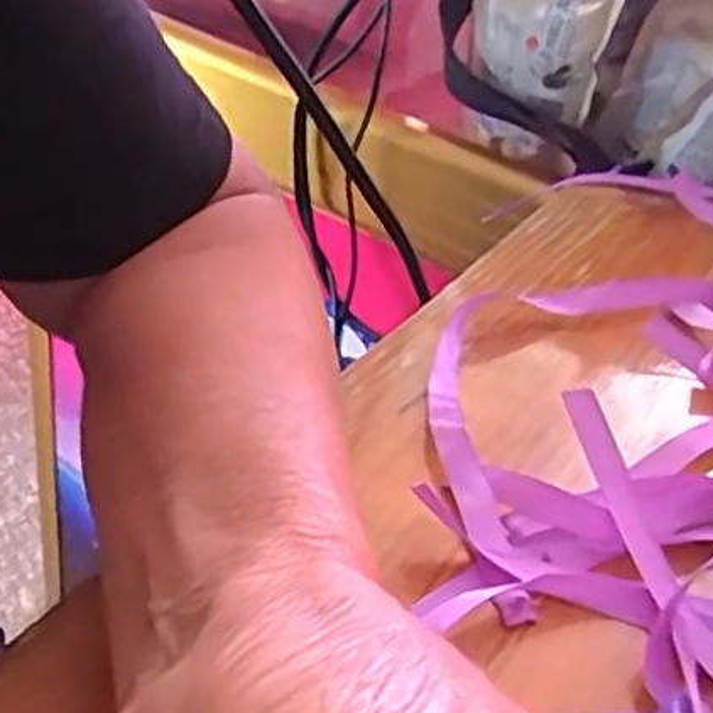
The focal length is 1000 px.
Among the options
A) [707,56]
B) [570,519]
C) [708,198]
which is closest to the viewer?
[570,519]

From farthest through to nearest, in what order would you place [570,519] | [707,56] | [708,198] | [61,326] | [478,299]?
[707,56]
[708,198]
[478,299]
[61,326]
[570,519]

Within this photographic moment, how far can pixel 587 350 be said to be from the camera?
37.3cm

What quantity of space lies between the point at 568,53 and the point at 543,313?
0.759ft

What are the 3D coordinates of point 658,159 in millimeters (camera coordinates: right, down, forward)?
(159, -104, 549)

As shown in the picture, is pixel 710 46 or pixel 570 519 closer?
pixel 570 519

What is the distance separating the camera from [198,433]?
0.21 metres

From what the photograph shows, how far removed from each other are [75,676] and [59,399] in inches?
28.93

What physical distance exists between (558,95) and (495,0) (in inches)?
2.42

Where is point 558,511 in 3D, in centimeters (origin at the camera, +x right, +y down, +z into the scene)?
(5.4, 4.2, 27.5)

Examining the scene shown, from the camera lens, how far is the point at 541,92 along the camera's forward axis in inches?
22.02

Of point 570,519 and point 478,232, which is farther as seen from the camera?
point 478,232

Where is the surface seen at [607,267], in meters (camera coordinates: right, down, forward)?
(0.102, -0.036, 0.419)

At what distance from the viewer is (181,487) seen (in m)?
0.20

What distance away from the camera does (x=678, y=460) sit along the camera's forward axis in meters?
0.30

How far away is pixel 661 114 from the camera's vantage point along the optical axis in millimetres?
543

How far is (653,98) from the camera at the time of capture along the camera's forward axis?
21.43 inches

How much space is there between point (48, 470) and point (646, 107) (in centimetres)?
69.4

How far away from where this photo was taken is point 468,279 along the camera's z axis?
1.318ft

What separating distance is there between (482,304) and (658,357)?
2.50 inches

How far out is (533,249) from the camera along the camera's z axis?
0.42 meters

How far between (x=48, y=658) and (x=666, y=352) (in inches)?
9.20

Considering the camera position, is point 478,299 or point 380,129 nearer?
point 478,299
